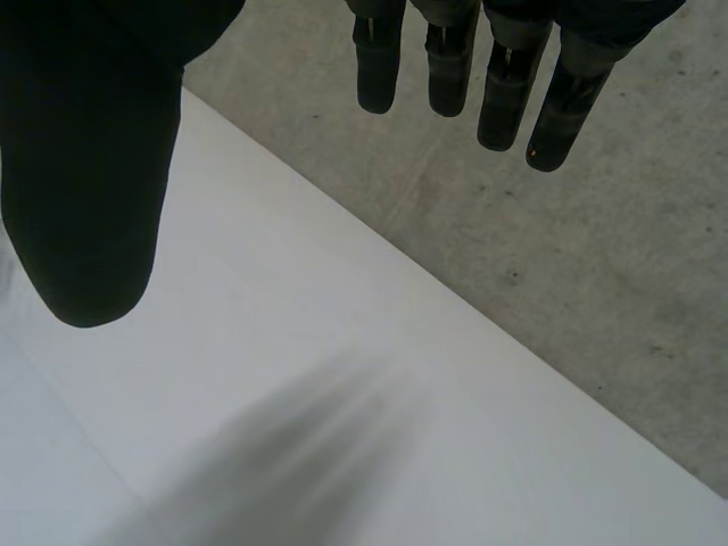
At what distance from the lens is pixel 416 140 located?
2.271 feet

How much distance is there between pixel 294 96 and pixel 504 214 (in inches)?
16.42

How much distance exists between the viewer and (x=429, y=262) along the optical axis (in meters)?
0.714

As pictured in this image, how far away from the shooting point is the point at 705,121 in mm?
519

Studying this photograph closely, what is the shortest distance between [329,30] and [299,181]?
0.251 metres

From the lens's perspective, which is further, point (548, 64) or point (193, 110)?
point (193, 110)

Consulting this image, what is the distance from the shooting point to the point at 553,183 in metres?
0.609

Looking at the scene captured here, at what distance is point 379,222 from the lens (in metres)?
0.745

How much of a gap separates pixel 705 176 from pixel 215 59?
81.6 cm

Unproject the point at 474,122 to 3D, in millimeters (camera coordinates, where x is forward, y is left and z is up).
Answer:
(645, -166, 212)

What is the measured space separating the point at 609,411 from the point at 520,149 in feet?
1.265

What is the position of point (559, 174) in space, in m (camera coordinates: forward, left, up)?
(0.604, -0.270, 0.128)

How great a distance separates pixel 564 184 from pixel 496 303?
19.3 centimetres

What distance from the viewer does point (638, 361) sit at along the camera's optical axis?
59.4cm

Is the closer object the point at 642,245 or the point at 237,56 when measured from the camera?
the point at 642,245

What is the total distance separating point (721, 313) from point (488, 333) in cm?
27.9

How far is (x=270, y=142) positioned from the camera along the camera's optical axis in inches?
32.46

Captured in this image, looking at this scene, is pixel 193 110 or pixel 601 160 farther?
pixel 193 110

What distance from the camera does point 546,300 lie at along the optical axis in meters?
0.638

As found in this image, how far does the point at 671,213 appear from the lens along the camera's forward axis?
0.550 m

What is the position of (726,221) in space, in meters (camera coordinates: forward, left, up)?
(0.525, -0.434, 0.057)
